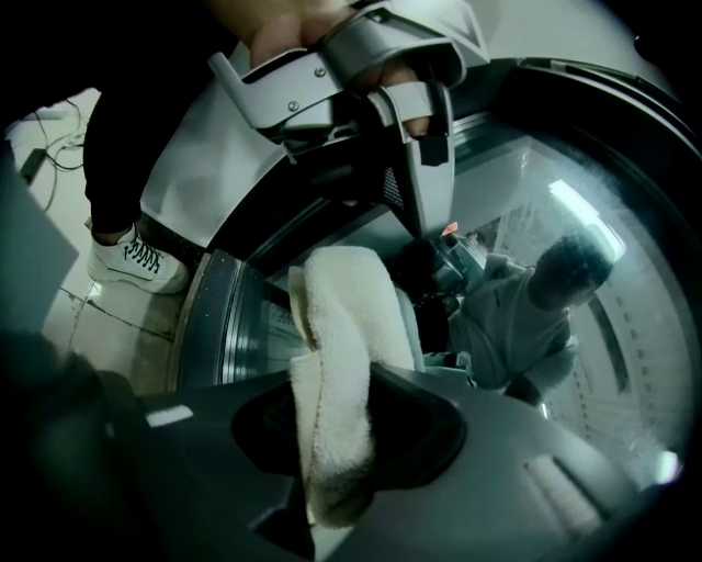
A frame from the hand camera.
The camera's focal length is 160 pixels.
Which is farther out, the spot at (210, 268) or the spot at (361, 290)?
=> the spot at (210, 268)
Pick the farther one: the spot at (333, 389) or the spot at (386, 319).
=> the spot at (386, 319)
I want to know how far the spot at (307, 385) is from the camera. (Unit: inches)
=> 3.0 in
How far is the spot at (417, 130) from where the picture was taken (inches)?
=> 2.6 in
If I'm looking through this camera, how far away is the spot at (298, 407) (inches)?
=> 2.8 in
